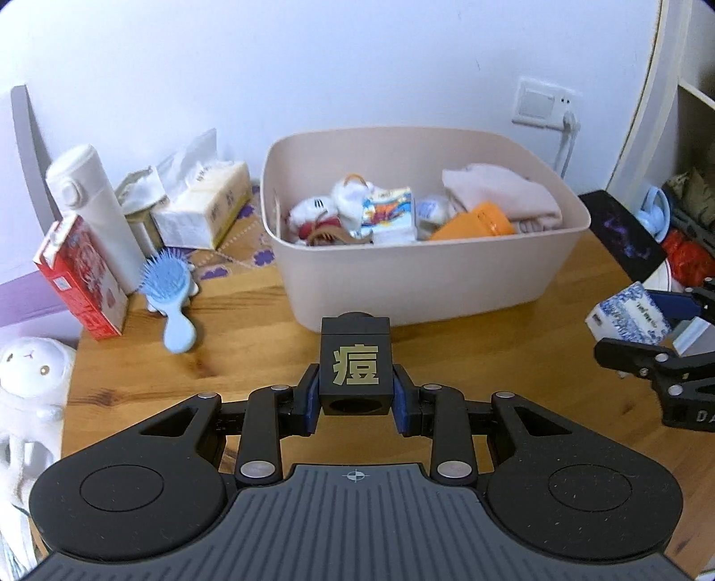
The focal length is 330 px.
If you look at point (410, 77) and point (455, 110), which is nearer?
point (410, 77)

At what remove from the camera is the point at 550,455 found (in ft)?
0.197

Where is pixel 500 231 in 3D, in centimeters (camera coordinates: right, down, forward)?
(12.9, -6.1, 28.3)

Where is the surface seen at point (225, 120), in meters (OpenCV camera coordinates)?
(-0.210, -0.280, 0.447)

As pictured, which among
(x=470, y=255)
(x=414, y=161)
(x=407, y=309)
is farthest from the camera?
(x=414, y=161)

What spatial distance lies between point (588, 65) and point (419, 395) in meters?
0.692

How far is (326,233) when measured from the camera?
29.0 cm

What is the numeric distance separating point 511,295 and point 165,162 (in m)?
0.411

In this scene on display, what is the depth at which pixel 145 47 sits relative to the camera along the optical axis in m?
0.315

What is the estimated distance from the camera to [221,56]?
0.365m

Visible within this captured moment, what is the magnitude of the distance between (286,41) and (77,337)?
60.2 cm

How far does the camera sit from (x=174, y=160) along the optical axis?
333 millimetres

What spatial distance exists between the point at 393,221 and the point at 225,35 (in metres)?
0.381

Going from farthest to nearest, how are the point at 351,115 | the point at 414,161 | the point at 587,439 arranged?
the point at 351,115
the point at 414,161
the point at 587,439

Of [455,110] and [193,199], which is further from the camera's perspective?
[455,110]

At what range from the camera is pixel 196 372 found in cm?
29.4

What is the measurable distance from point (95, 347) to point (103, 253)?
11.1cm

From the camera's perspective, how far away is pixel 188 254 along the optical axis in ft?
1.293

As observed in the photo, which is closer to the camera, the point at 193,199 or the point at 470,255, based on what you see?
the point at 470,255

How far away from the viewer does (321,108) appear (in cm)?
46.3

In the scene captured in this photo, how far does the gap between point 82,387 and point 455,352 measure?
0.407 m

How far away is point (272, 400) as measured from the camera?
94 millimetres

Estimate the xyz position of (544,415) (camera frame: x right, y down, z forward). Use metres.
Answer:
(0.052, 0.033, 0.080)
